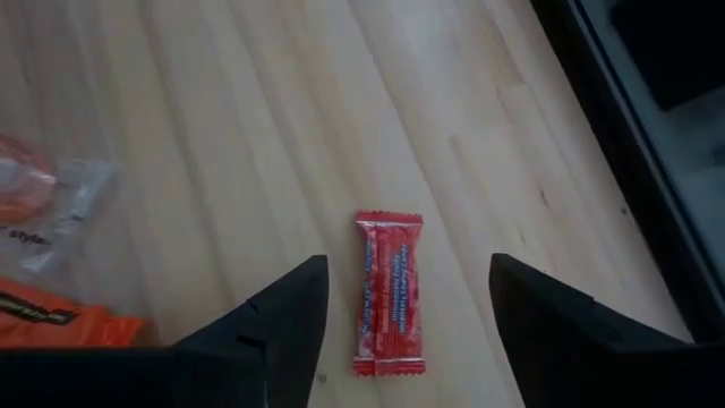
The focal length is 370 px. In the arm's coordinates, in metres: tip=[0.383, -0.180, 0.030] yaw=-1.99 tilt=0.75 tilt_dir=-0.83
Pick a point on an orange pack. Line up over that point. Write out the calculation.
Orange pack: pixel (47, 321)
Where the gripper would land: (356, 283)
Gap right in the picture ≈ -0.093 m
Gap up in the picture ≈ -0.015 m
Picture right, in the arm's axes = (cos(yaw), sin(yaw)) = (cos(-1.99), sin(-1.99)) = (-0.407, -0.913)
Picture up, in the arm's axes = (-sin(yaw), cos(yaw)) = (0.913, -0.407)
Move = gap right × picture right + gap up × picture up = -0.093 × (-0.407, -0.913) + (-0.015) × (0.913, -0.407) = (0.024, 0.091) m
Target = tip + move = (0.383, -0.180) + (0.024, 0.091) = (0.407, -0.089) m
Distance to move = √(0.024² + 0.091²) = 0.094 m
Lined up already (within 0.02 m)? 0.094 ≥ 0.02, so no
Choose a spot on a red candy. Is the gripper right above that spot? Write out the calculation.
Red candy: pixel (389, 322)
Where the gripper would land: (356, 283)
Gap right in the picture ≈ 0.012 m
Gap up in the picture ≈ -0.014 m
Picture right, in the arm's axes = (cos(yaw), sin(yaw)) = (cos(-1.99), sin(-1.99)) = (-0.407, -0.913)
Picture up, in the arm's axes = (-sin(yaw), cos(yaw)) = (0.913, -0.407)
Move = gap right × picture right + gap up × picture up = 0.012 × (-0.407, -0.913) + (-0.014) × (0.913, -0.407) = (-0.018, -0.005) m
Target = tip + move = (0.383, -0.180) + (-0.018, -0.005) = (0.365, -0.185) m
Distance to move = √((-0.018)² + (-0.005)²) = 0.019 m
Lined up (within 0.02 m)? 0.019 < 0.02, so yes
